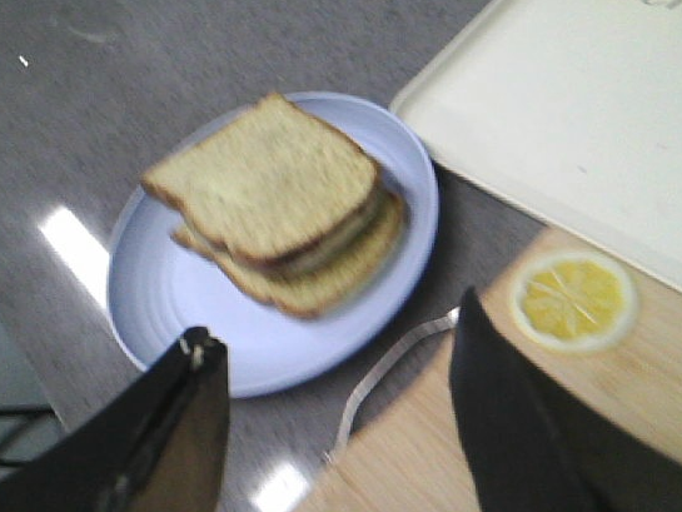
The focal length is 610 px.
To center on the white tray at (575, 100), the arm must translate right.
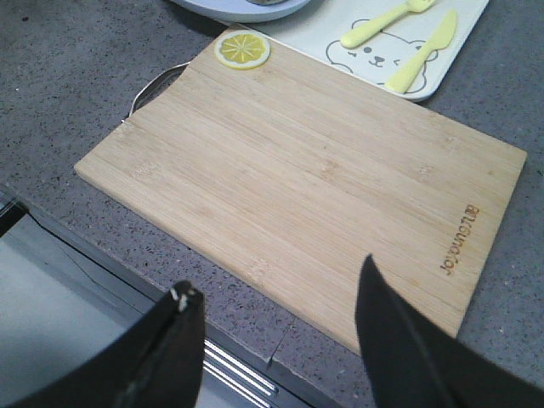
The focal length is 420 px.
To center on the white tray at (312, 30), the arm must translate right.
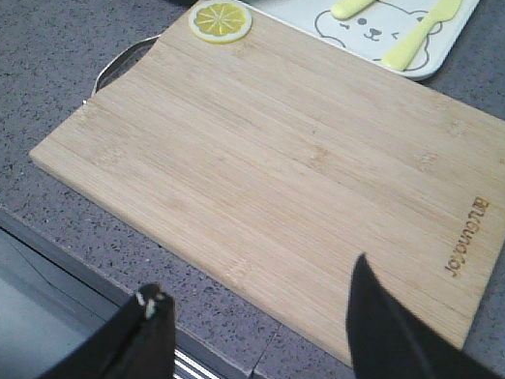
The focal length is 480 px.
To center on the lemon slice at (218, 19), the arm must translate left.
